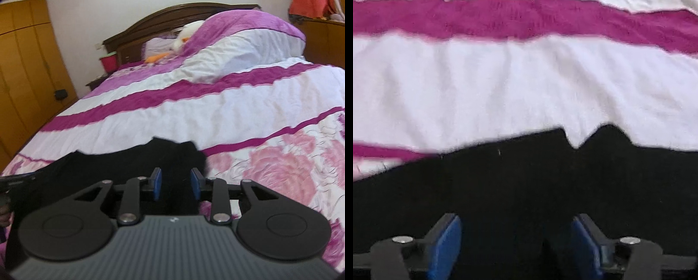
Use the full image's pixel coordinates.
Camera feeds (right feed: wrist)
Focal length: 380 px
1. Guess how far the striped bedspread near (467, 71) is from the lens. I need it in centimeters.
The range from the camera to the striped bedspread near (467, 71) is 35.7 centimeters.
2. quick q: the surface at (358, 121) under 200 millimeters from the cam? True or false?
false
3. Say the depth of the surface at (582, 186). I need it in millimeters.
The camera sees the surface at (582, 186) at a depth of 228 millimeters.
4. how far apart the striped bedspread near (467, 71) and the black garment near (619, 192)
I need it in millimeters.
The straight-line distance between the striped bedspread near (467, 71) and the black garment near (619, 192) is 197 millimeters.
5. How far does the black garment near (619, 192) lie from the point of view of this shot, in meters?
Seen from the camera, the black garment near (619, 192) lies at a depth of 0.233 meters.
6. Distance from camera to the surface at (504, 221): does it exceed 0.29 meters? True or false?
false
